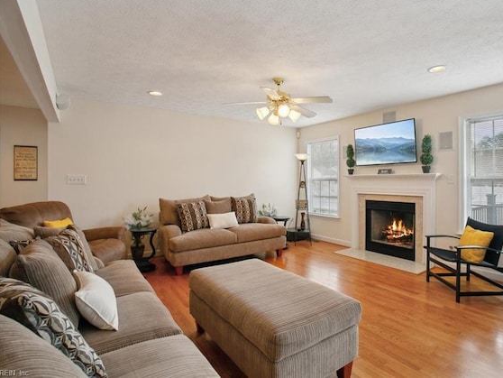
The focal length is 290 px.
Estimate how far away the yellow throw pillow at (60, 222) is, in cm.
323.0
